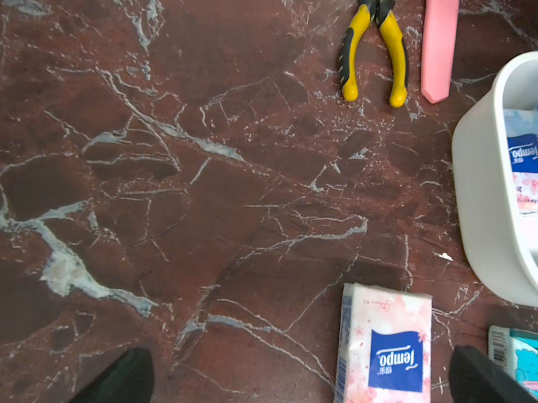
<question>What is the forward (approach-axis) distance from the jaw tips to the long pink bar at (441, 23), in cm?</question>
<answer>Looks like 24.4cm.</answer>
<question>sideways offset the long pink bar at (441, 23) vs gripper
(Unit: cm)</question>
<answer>12.4cm to the right, approximately.</answer>
